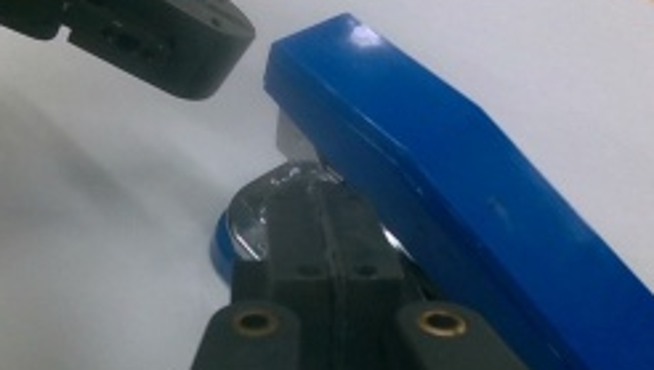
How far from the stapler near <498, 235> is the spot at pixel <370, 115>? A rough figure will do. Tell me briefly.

3 centimeters

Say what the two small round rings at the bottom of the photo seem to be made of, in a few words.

Brass-coloured metal

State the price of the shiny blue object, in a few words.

Can't tell from the photo

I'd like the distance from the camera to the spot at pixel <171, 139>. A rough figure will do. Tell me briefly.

Looks like 19 centimeters.

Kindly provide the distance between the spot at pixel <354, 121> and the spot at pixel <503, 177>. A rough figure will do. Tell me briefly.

Straight line: 3 centimeters.

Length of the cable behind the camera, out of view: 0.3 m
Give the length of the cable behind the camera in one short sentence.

The cable behind the camera is 0.3 m long.

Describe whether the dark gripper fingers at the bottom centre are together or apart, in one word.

Together

